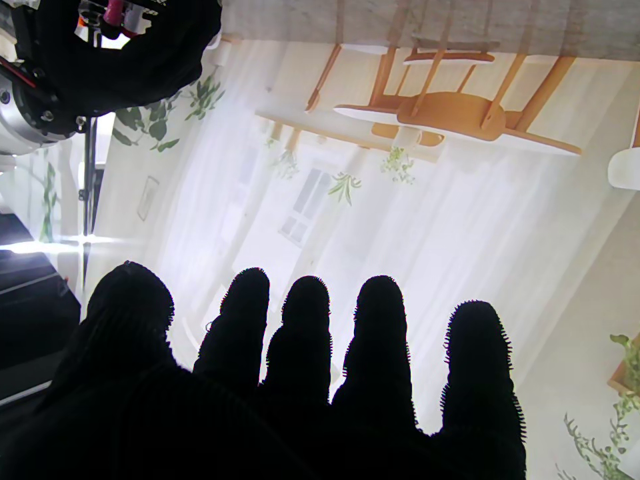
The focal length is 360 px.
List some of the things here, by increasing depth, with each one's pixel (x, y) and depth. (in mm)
- green potted plant: [398, 164], 588 mm
- green potted plant: [345, 183], 665 mm
- green potted plant: [205, 97], 1035 mm
- green potted plant: [151, 120], 1168 mm
- green potted plant: [50, 198], 1652 mm

